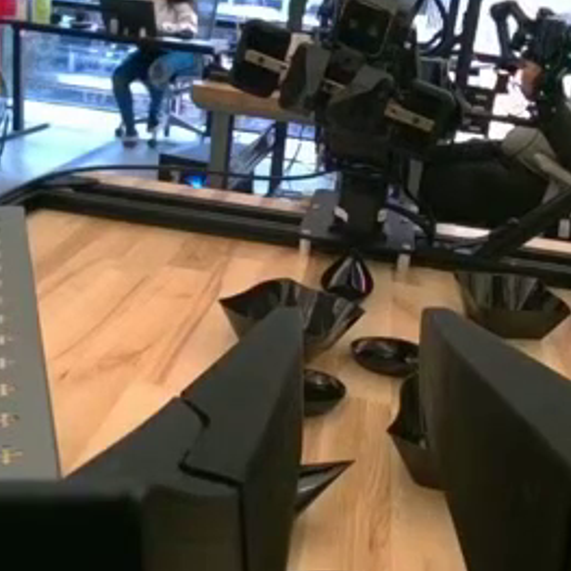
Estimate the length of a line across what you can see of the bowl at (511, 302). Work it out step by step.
Actual span ≈ 9.1 cm
Edges: (466, 303), (567, 309)
Span in pixels = √((567 - 466)² + (309 - 303)²) = 101 px
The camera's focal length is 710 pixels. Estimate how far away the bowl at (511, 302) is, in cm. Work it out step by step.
Distance from the camera = focal length · actual span / span in pixels = 710 · 9.1 / 101 = 64.0 cm
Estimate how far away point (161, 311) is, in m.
0.58
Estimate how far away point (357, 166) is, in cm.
75.0
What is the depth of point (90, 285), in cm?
61.3
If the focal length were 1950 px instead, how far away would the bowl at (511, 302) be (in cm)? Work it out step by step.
Distance from the camera = focal length · actual span / span in pixels = 1950 · 9.1 / 101 = 175.7 cm
